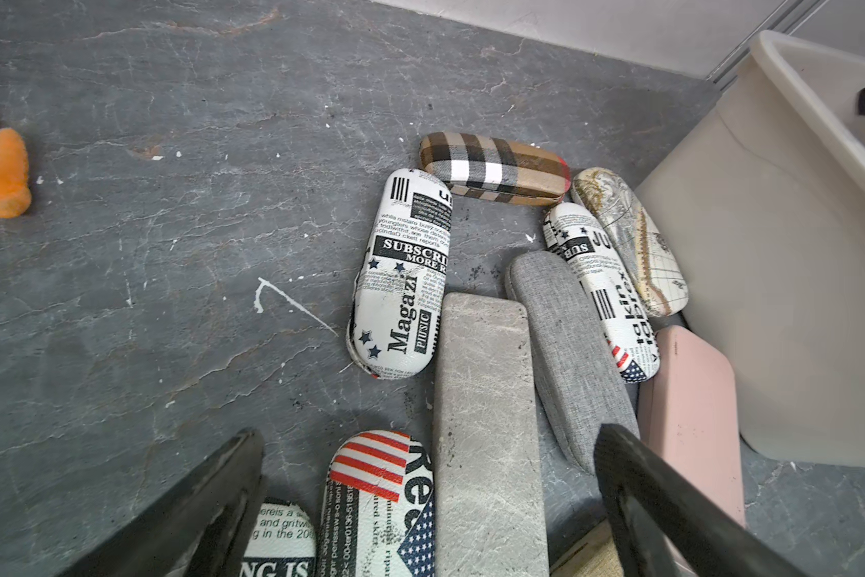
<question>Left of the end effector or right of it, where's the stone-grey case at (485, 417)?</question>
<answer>Right</answer>
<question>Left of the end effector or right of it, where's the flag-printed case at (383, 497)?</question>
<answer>Left</answer>
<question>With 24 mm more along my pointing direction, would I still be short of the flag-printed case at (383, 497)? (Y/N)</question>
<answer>Y</answer>
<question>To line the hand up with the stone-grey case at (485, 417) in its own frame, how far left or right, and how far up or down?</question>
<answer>3 cm right / 9 cm down</answer>
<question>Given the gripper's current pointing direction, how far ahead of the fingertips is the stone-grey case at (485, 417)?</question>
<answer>9 cm</answer>
